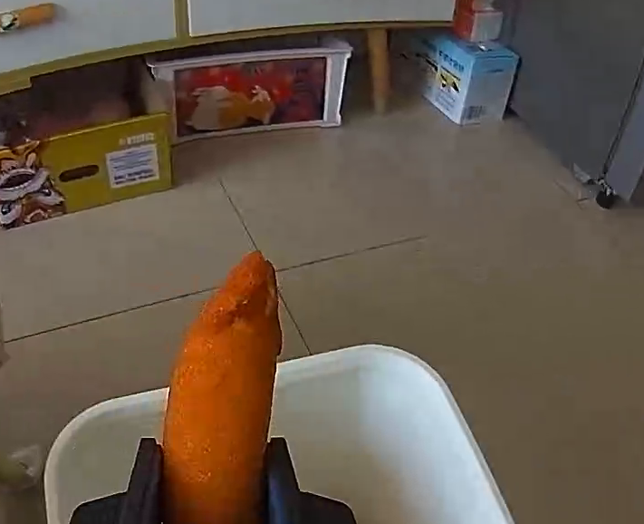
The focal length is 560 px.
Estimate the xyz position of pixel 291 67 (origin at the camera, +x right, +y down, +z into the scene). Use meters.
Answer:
(-0.042, -0.330, 0.910)

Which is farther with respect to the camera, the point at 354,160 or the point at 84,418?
the point at 354,160

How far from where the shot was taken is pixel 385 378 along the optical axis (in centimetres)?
32.4

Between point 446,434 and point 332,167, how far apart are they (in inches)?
26.40

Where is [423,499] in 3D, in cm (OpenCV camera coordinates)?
(6.8, 14.6, 32.5)

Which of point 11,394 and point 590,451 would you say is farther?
point 590,451

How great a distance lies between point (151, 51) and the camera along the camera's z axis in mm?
752

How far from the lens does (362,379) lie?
32.5cm

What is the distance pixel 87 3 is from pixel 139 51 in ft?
0.366

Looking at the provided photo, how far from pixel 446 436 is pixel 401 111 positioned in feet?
2.892

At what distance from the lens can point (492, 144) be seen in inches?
40.88

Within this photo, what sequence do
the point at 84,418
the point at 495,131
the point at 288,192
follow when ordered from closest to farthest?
the point at 84,418 < the point at 288,192 < the point at 495,131

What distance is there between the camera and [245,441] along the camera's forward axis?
10.5 cm

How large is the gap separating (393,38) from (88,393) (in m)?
0.973

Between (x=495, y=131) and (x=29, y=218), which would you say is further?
(x=495, y=131)

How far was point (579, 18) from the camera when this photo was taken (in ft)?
2.827

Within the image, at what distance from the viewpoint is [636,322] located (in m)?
0.756

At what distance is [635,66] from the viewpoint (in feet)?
2.585

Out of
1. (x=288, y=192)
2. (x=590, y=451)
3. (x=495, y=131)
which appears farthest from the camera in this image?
(x=495, y=131)

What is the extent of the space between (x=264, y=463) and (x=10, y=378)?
22.83 inches

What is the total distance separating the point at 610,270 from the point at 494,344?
0.996 ft

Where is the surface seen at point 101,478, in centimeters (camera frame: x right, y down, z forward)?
(-11.7, 11.7, 26.9)

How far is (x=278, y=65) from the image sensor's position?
899mm
